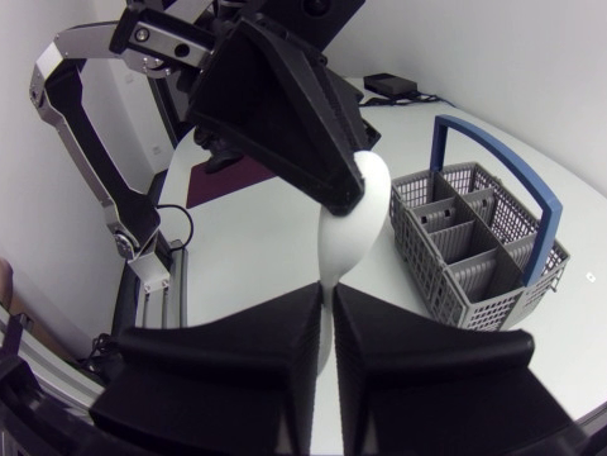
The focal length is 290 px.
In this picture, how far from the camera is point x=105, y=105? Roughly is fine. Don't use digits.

One hundred eighty-seven centimetres

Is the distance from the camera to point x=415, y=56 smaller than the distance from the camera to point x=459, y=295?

Nope

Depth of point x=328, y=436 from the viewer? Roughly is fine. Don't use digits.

Twenty-six centimetres

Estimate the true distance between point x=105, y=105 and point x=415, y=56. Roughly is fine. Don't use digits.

Two hundred thirty-seven centimetres

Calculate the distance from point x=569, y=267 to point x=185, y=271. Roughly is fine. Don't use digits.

Sixty-six centimetres

